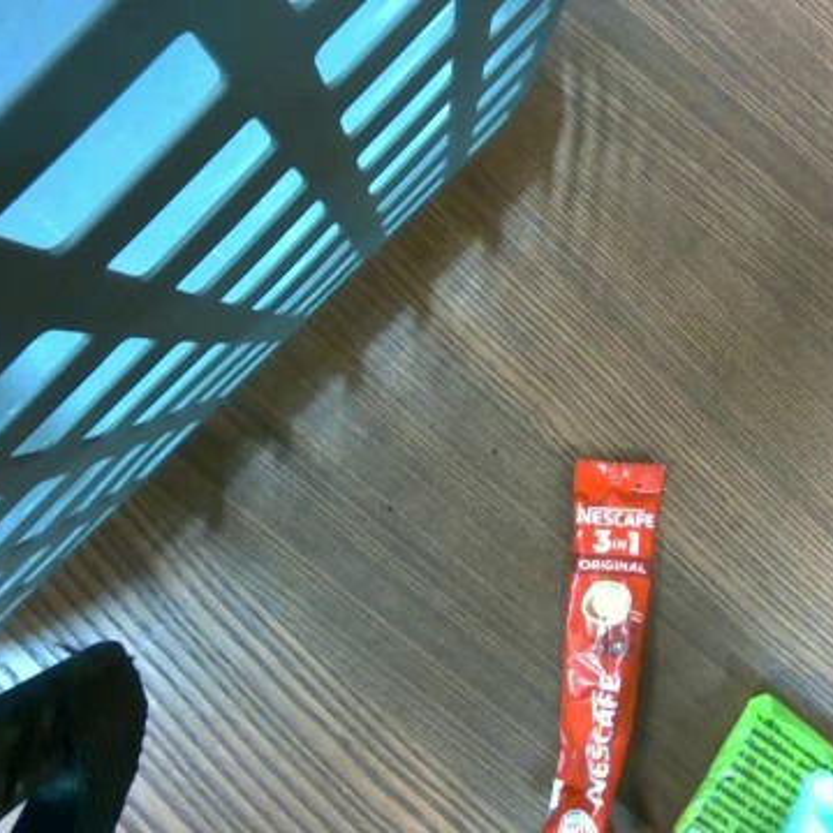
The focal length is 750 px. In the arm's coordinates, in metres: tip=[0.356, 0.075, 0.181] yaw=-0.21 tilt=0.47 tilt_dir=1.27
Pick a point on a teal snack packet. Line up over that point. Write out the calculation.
Teal snack packet: pixel (773, 755)
Going straight down, the gripper lands at: (493, 509)
Error right in the image ≈ 0.107 m
Error up in the image ≈ -0.093 m
Image right, in the arm's axes = (cos(yaw), sin(yaw)) = (cos(-0.21), sin(-0.21)) = (0.978, -0.208)
Image up, in the arm's axes = (-sin(yaw), cos(yaw)) = (0.208, 0.978)
Move = error right * image right + error up * image up = 0.107 * (0.978, -0.208) + (-0.093) * (0.208, 0.978) = (0.085, -0.113) m
Goal = tip + move = (0.356, 0.075) + (0.085, -0.113) = (0.441, -0.038) m
Length of the move = sqrt(0.085^2 + (-0.113)^2) = 0.141 m
Lined up before the move (within 0.02 m)? 0.141 >= 0.02, so no
